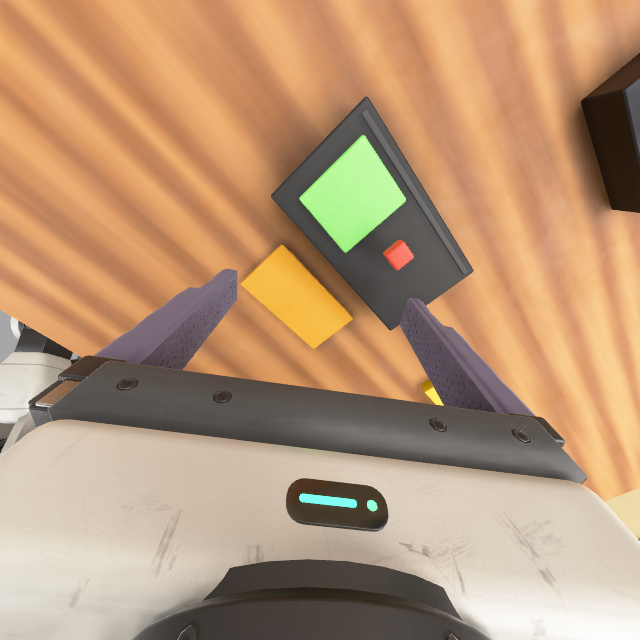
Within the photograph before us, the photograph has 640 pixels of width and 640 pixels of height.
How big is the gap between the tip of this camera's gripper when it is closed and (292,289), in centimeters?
7.5

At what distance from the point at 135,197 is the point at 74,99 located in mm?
70

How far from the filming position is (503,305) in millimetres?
305

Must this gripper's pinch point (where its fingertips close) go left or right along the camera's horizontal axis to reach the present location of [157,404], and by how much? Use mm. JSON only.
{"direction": "left", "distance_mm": 41}

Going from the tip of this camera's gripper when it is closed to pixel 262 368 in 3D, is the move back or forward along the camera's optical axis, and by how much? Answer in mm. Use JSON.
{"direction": "forward", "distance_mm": 120}

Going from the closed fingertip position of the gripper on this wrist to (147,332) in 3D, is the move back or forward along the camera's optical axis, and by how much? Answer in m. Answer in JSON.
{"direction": "back", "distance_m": 0.099}

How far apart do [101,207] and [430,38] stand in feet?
0.96

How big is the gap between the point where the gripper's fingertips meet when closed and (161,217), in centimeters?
16.5

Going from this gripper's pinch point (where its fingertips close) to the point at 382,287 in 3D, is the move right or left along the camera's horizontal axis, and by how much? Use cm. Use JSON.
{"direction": "right", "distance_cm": 5.4}

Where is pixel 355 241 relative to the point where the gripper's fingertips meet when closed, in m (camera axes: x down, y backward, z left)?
(-0.046, -0.006, -0.027)

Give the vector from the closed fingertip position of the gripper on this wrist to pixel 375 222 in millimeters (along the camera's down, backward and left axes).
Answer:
(-59, 0, -41)

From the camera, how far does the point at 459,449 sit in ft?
0.22

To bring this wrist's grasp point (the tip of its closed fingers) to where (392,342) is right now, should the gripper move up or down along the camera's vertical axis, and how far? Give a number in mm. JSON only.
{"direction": "down", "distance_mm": 43}

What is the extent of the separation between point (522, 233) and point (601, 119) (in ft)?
0.30

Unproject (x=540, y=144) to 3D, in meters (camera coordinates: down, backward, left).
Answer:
(-0.150, -0.231, -0.189)

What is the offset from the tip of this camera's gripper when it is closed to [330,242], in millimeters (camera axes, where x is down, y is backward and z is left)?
(-46, -9, -7)

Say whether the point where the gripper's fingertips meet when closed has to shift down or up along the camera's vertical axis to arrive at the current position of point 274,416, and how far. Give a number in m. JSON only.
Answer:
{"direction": "down", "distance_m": 0.040}

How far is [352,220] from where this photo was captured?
0.675ft

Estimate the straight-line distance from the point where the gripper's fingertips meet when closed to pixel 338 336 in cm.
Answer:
11.2

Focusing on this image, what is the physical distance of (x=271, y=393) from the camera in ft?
0.24
